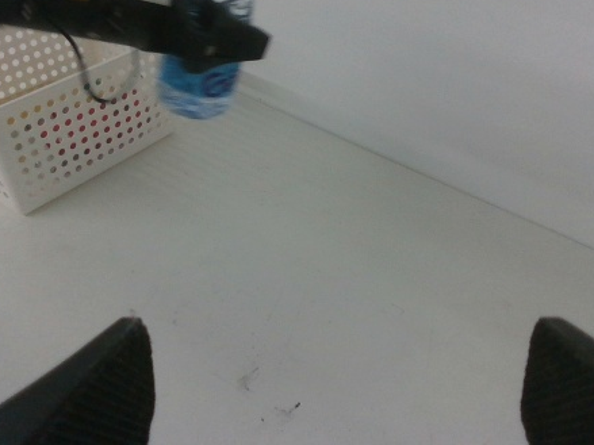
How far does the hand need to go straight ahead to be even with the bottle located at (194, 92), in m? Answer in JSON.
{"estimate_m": 0.357}
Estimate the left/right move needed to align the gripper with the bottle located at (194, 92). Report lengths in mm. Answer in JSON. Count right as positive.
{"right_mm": -91}
